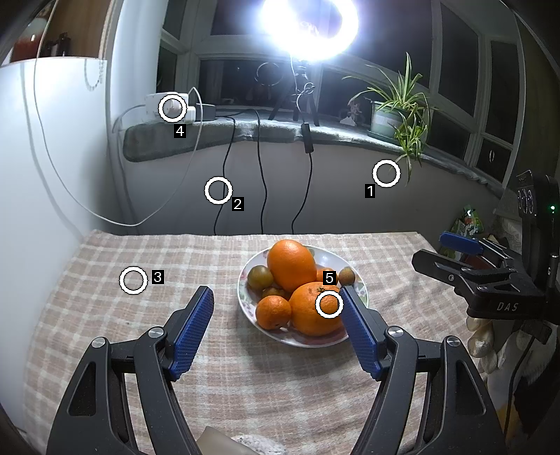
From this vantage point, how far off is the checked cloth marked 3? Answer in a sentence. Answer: I'd say 28.3 cm.
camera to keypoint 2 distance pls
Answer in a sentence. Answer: It's about 50.0 cm away.
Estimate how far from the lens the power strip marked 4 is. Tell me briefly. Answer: Depth: 35.7 cm.
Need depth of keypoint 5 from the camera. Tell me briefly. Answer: 21.4 cm.
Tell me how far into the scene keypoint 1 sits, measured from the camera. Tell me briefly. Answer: Approximately 52.4 cm.
